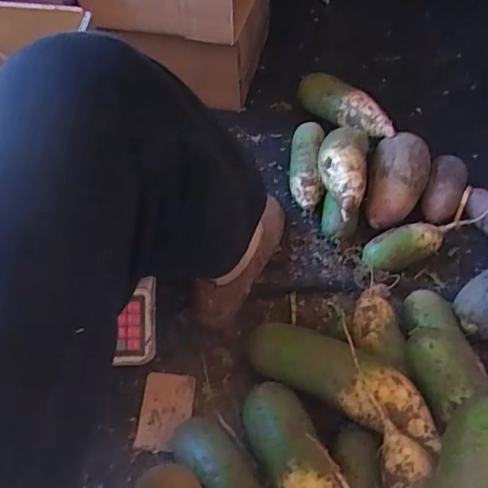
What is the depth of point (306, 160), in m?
0.776
